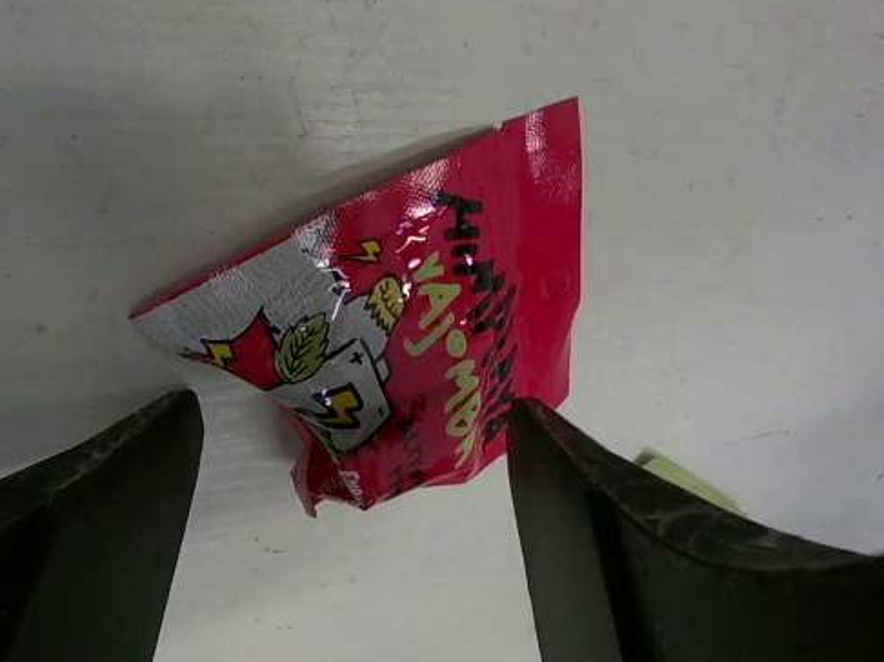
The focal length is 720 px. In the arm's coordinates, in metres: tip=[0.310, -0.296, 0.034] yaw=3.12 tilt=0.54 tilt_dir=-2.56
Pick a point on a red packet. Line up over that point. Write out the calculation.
Red packet: at (395, 319)
Spot straight below the gripper: (350, 411)
Gap right in the picture ≈ 0.011 m
Gap up in the picture ≈ 0.021 m
Picture right, in the arm's axes = (cos(yaw), sin(yaw)) = (cos(3.12), sin(3.12)) = (-1.000, 0.022)
Picture up, in the arm's axes = (-sin(yaw), cos(yaw)) = (-0.022, -1.000)
Move = gap right × picture right + gap up × picture up = 0.011 × (-1.000, 0.022) + 0.021 × (-0.022, -1.000) = (-0.011, -0.021) m
Target = tip + move = (0.310, -0.296) + (-0.011, -0.021) = (0.299, -0.317) m
Length of the move = √((-0.011)² + (-0.021)²) = 0.024 m
Lined up to begin with (within 0.02 m)? 0.024 ≥ 0.02, so no
